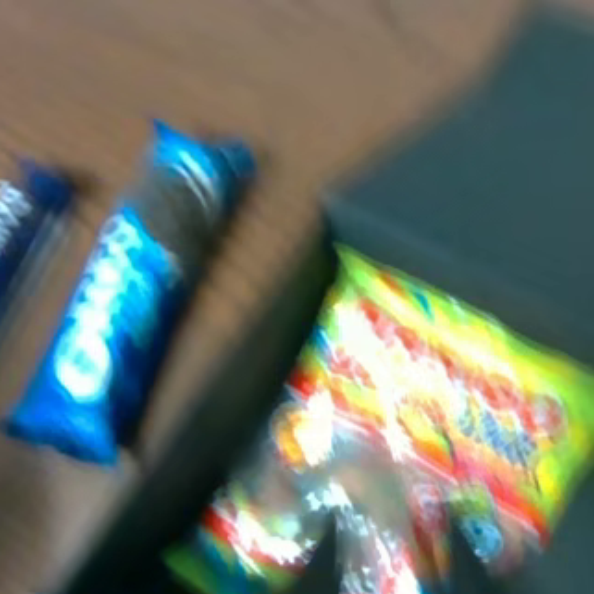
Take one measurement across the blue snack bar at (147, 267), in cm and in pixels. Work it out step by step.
Actual size ~ 16.9 cm
Opposite edges: (58, 449), (210, 142)
Size in the image = sqrt((210 - 58)**2 + (449 - 142)**2) = 343 px
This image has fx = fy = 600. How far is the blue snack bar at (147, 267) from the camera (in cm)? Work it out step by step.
Distance from the camera = focal length * actual size / size in the image = 600 * 16.9 / 343 = 29.6 cm
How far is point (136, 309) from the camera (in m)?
0.289
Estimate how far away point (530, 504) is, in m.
0.265
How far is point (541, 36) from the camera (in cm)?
38.3
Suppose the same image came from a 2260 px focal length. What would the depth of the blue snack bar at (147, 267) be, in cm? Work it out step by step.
Distance from the camera = focal length * actual size / size in the image = 2260 * 16.9 / 343 = 111.4 cm
